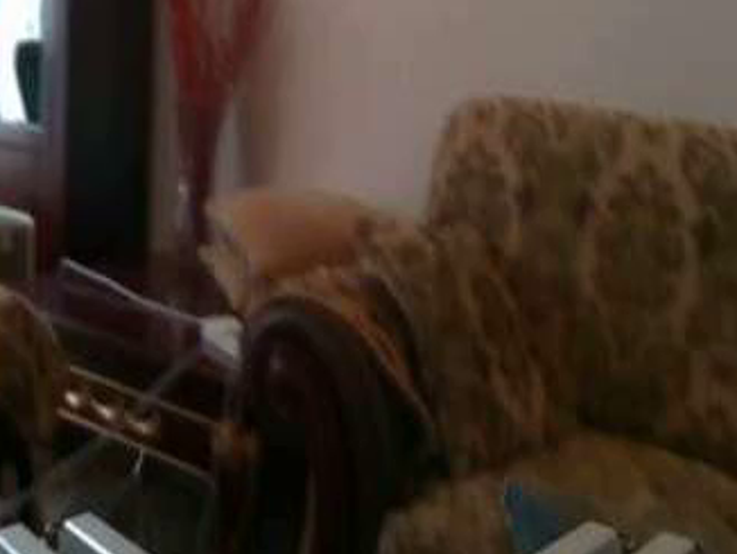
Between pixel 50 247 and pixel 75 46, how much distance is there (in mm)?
499

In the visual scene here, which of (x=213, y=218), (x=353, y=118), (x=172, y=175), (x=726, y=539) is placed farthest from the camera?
(x=172, y=175)

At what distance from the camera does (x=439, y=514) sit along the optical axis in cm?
125.1

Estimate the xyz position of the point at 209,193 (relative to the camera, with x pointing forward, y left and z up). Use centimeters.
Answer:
(233.4, 52.1, 20.5)

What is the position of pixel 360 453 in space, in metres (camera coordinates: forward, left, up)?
(1.309, 0.018, -0.232)

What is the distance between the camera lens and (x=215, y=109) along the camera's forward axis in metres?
2.290

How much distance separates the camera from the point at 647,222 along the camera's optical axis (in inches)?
65.47

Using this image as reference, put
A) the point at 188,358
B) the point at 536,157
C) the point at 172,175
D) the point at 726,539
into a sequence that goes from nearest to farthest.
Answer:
the point at 726,539 < the point at 188,358 < the point at 536,157 < the point at 172,175

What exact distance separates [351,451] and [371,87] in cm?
114.0

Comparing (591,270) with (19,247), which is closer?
(591,270)

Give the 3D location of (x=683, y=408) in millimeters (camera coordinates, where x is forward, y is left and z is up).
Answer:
(1609, -643, -202)

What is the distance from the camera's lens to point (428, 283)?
1417 millimetres

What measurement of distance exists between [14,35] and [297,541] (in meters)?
1.722

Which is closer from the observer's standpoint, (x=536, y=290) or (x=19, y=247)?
(x=536, y=290)

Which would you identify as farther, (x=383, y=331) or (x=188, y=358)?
(x=188, y=358)

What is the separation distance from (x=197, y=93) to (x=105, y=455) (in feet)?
3.190

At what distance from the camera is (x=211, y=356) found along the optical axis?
1578 mm

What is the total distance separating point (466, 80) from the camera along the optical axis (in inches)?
83.35

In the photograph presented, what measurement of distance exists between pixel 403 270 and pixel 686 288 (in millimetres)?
627

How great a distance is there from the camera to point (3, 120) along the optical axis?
2386 millimetres

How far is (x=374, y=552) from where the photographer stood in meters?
1.314

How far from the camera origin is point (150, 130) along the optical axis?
260.0 centimetres

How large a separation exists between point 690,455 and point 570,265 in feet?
1.235
